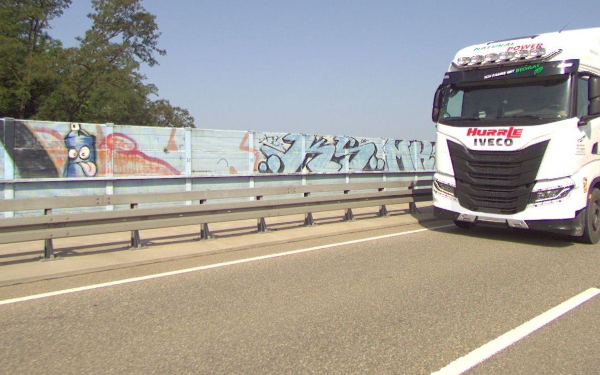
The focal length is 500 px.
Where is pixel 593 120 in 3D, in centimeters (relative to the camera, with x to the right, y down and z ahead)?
(503, -116, 949)

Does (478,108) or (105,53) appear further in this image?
(105,53)

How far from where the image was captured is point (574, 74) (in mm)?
9334

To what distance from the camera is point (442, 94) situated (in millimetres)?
10977

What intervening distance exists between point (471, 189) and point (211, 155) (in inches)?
226

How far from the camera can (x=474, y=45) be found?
10597mm

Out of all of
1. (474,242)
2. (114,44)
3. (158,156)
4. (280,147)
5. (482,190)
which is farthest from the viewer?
(114,44)

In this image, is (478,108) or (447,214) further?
(478,108)

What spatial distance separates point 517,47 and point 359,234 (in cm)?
443

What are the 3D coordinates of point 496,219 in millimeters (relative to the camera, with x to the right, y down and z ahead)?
(3545, 550, 9890)

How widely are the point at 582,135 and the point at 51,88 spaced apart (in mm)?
31452

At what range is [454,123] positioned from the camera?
1036 centimetres

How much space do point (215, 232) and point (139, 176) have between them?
8.07 feet

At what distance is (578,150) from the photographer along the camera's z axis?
902cm

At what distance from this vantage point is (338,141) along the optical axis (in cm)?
1555

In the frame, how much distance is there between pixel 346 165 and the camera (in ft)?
52.2

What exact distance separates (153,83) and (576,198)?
58079mm

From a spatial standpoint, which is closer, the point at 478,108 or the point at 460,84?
the point at 460,84

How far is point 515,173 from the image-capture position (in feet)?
31.5

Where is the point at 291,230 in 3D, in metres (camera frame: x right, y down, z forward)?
(-0.18, 0.77, 9.62)

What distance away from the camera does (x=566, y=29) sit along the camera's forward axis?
10283mm

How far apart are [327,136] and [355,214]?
4.32 m

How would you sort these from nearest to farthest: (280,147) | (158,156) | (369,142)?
1. (158,156)
2. (280,147)
3. (369,142)
